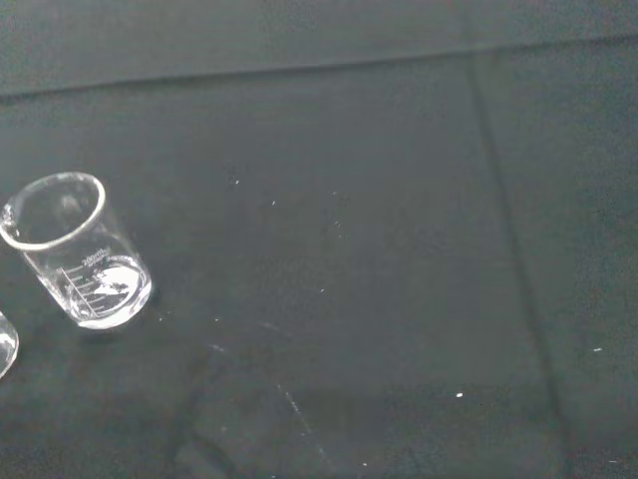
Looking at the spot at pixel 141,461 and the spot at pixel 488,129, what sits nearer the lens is the spot at pixel 141,461.
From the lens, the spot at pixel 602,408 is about 36.5 centimetres away.
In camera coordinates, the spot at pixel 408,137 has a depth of 54.6 centimetres.
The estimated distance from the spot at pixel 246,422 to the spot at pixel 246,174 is 23.3 centimetres.
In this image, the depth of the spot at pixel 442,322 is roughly 41.6 centimetres.
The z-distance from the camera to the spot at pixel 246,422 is 38.5 centimetres.
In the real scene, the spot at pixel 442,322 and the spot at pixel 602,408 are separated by 10.8 centimetres, point to point.
